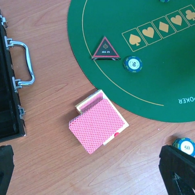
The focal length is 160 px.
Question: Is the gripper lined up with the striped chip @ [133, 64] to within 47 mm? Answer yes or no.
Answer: no

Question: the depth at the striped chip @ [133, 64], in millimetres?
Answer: 358 mm

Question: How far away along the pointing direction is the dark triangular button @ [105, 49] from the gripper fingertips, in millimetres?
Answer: 302 mm

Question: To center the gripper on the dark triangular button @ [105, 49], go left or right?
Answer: right

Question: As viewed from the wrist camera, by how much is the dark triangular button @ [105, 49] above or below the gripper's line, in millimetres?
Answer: up: 20 mm

